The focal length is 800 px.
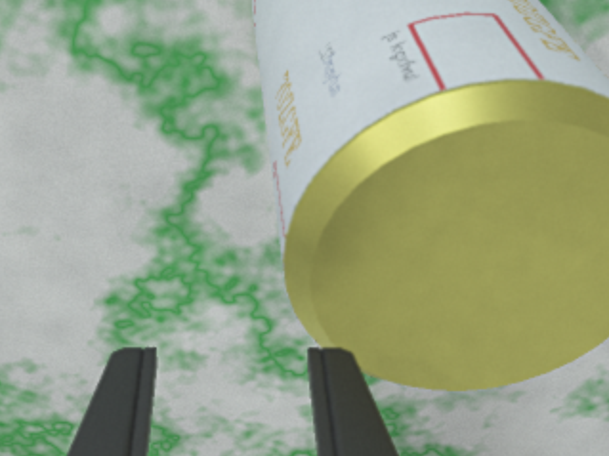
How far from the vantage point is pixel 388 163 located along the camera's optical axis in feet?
0.40

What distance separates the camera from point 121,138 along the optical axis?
0.829 feet

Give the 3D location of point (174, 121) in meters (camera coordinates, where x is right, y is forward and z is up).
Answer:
(-0.042, 0.251, 0.034)

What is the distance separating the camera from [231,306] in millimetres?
303

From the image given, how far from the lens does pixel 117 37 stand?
231 millimetres

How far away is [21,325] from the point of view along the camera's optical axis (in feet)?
0.98

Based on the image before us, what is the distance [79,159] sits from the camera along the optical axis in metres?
0.26

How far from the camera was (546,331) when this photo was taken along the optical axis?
0.479 ft

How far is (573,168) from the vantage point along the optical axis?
0.12 meters
